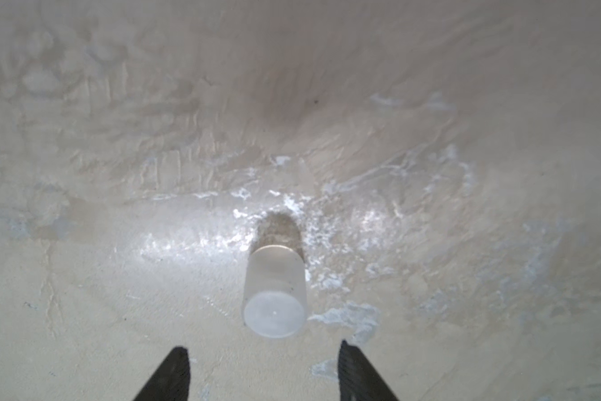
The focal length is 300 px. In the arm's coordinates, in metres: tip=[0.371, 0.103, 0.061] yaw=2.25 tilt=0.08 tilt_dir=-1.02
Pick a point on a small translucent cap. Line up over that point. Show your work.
Small translucent cap: at (273, 297)
Spot straight below the gripper: (266, 310)
Error right in the image ≈ 0.002 m
Error up in the image ≈ 0.005 m
Image right, in the arm's axes = (cos(yaw), sin(yaw)) = (cos(2.25), sin(2.25)) = (-0.628, 0.778)
Image up, in the arm's axes = (-sin(yaw), cos(yaw)) = (-0.778, -0.628)
Move = error right · image right + error up · image up = 0.002 · (-0.628, 0.778) + 0.005 · (-0.778, -0.628) = (-0.005, -0.002) m
Target = tip + move = (0.371, 0.103) + (-0.005, -0.002) = (0.366, 0.101) m
Distance to move = √((-0.005)² + (-0.002)²) = 0.005 m
Lined up before moving (within 0.02 m)? 0.005 < 0.02, so yes
